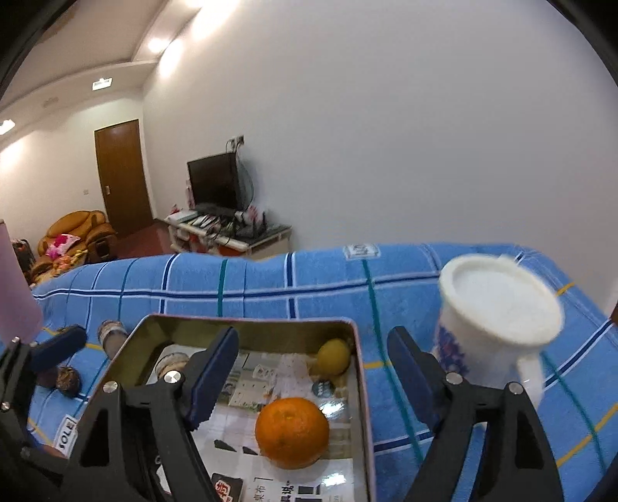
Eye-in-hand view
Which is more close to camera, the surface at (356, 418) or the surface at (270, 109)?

surface at (356, 418)

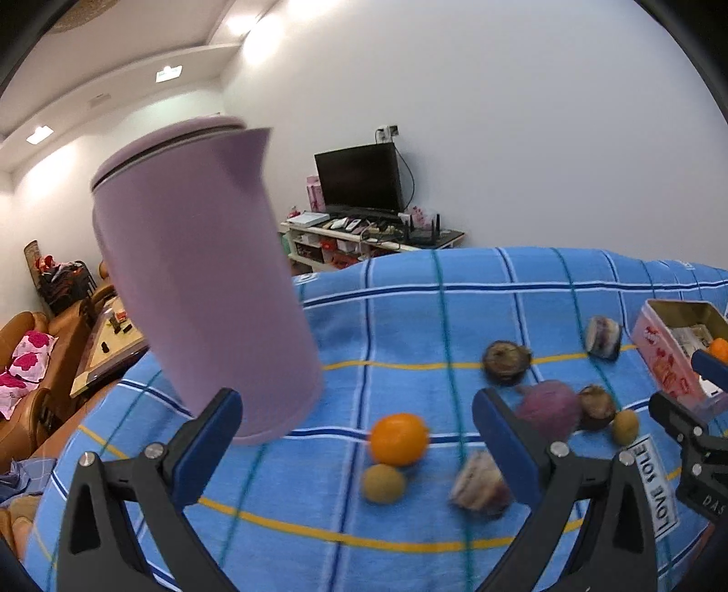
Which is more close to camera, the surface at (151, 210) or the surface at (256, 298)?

surface at (151, 210)

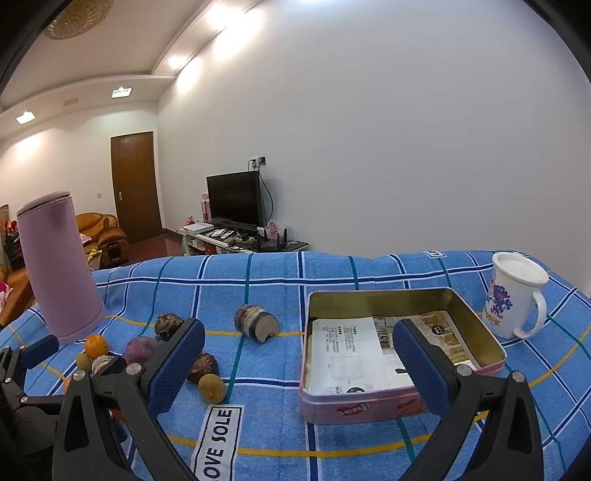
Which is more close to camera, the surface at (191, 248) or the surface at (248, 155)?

surface at (248, 155)

